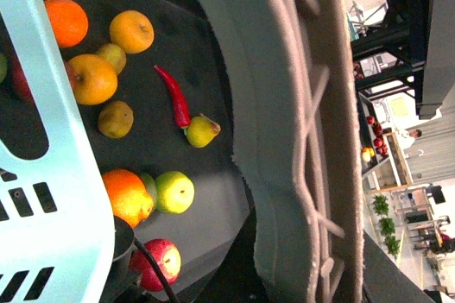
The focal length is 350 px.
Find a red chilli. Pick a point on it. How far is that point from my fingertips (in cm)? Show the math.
Where the fingertips would meet: pixel (292, 192), depth ≈ 10.2 cm
Red chilli: pixel (173, 96), depth ≈ 76.8 cm
Forward = object depth − fingertip depth = 76.8 − 10.2 = 66.6 cm
Right of the fingertips ≈ -20.5 cm
Down from the fingertips ≈ -7.4 cm
Straight-line distance = √(forward² + right² + down²) = √(66.6² + (-20.5)² + (-7.4)²) = 70.1 cm
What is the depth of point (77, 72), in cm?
51.9
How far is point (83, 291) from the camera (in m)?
0.20
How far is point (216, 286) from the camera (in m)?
0.06
